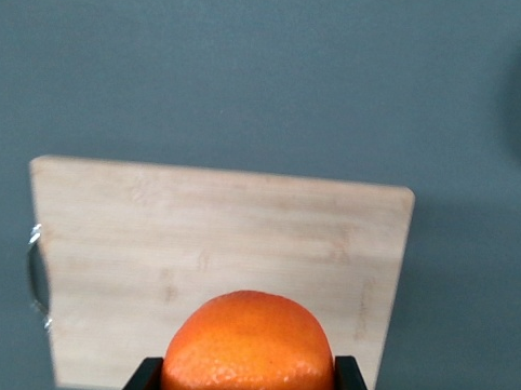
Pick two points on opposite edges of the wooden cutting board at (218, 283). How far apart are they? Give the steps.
True size: about 32.6 cm
Endpoints: (48, 270), (394, 297)
Size in the image = sqrt((394 - 48)^2 + (297 - 270)^2) = 347 px
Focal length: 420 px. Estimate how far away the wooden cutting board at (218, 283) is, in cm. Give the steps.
Depth = focal length * true size / size in the image = 420 * 32.6 / 347 = 39.5 cm
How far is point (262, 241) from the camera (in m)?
0.377
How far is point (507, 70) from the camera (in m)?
0.342
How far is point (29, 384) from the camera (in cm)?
44.6
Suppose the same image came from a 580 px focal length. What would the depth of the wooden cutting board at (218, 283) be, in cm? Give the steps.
Depth = focal length * true size / size in the image = 580 * 32.6 / 347 = 54.5 cm
